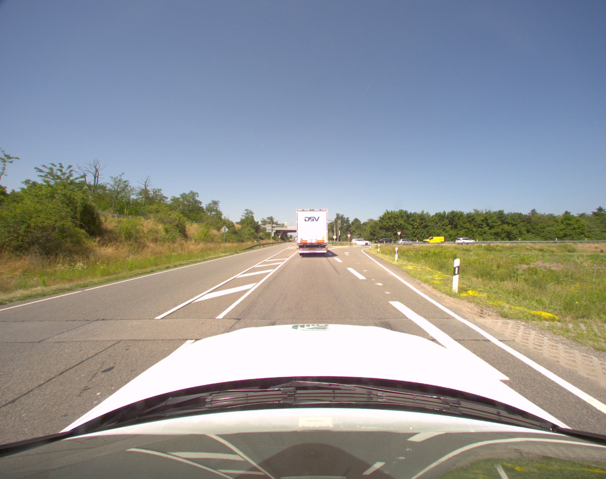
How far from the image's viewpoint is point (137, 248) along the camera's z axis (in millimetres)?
19041

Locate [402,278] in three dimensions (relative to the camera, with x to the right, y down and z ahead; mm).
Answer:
(3621, 1516, 8575)

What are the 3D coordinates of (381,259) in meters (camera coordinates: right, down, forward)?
(5.56, 1.57, 17.02)

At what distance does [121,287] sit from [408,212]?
243 ft

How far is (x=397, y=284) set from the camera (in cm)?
744

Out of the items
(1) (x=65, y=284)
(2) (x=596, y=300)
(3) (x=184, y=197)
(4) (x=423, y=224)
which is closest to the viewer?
(2) (x=596, y=300)

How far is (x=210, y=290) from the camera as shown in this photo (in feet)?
22.6

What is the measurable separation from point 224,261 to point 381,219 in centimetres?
6224

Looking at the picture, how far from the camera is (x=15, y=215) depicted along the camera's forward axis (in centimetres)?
1099

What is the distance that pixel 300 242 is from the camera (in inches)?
733

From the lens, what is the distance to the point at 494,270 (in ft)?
32.0

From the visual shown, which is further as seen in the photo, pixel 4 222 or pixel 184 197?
pixel 184 197

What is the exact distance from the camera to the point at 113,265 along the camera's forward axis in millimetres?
11076

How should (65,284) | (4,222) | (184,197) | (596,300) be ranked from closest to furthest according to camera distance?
(596,300) → (65,284) → (4,222) → (184,197)

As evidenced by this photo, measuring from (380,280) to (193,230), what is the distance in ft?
106

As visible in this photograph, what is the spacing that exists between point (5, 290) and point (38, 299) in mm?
3100

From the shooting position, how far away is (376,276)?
907 centimetres

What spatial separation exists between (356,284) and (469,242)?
5717 centimetres

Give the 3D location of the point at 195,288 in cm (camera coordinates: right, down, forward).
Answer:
(-358, 159, 726)

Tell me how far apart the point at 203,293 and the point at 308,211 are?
13.0 metres

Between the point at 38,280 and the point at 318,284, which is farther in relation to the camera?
the point at 38,280

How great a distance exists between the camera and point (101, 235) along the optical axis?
1752 centimetres
